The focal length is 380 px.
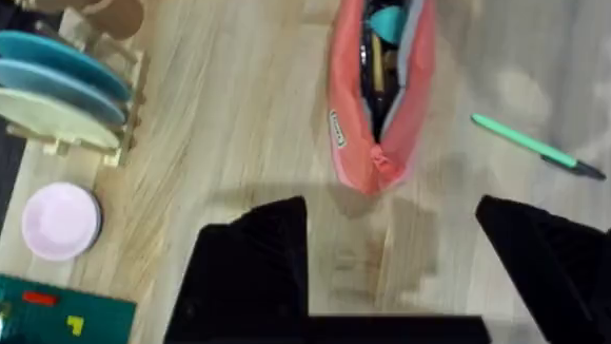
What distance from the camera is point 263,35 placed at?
1.415ft

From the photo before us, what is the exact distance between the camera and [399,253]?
39.6 cm

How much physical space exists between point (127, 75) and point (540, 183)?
1.481 ft

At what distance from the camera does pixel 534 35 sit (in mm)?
420

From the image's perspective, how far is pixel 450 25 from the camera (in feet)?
1.393

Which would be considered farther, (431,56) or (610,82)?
(610,82)

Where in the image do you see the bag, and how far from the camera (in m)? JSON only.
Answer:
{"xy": [381, 92], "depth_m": 0.383}

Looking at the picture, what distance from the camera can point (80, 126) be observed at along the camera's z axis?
34.6 cm

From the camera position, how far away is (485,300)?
1.267ft

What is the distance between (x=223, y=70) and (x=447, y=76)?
0.244 meters

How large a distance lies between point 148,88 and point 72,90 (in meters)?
0.111

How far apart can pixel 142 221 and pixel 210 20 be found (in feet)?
0.768

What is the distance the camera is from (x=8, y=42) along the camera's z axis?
315 mm

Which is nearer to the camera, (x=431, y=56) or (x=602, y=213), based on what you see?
(x=431, y=56)

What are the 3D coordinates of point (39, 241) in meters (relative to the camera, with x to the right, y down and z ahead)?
(-0.278, 0.072, 0.399)

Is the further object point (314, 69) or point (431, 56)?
point (314, 69)

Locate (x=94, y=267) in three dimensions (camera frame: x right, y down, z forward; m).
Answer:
(-0.225, 0.101, 0.406)

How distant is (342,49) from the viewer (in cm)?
33.4
